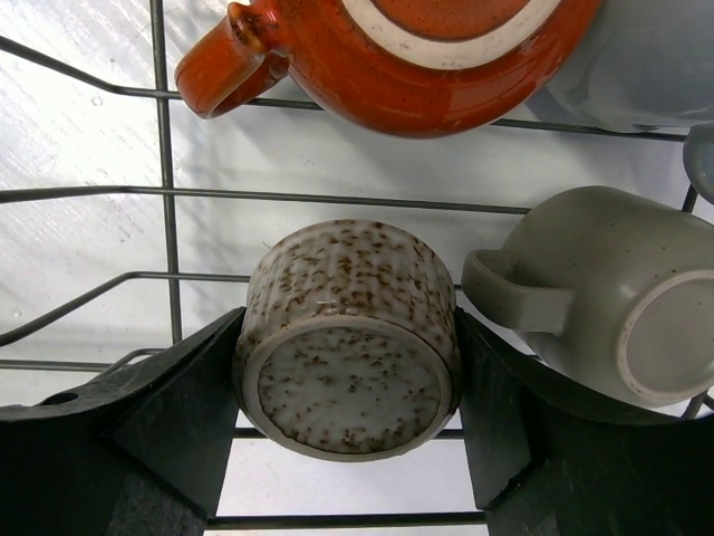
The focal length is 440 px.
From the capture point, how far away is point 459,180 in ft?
0.568

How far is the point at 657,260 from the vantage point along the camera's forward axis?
0.370 ft

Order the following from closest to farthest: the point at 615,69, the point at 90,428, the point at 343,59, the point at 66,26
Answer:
the point at 90,428
the point at 343,59
the point at 615,69
the point at 66,26

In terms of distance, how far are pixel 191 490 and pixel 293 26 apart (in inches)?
3.83

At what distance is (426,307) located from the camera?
114 mm

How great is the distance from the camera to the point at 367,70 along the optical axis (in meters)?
0.087

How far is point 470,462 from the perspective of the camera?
0.362ft

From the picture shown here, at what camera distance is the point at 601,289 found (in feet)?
0.379

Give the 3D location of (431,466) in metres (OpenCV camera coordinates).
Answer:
(0.034, 0.104, 0.228)

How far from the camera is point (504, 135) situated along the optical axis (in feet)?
0.553

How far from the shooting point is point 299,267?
11.6 cm

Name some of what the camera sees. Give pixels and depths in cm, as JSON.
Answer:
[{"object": "grey cup", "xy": [602, 300], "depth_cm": 11.5}, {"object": "speckled beige cup", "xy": [348, 336], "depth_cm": 10.8}, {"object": "orange-red mug", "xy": [425, 56], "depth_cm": 8.2}]

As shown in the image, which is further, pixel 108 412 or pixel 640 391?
pixel 640 391

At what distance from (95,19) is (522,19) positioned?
0.451ft

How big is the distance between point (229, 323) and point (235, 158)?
0.069 meters

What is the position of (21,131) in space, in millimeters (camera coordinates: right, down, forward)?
(-121, -47, 153)

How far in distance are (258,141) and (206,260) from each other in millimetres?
52

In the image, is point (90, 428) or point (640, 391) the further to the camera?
point (640, 391)
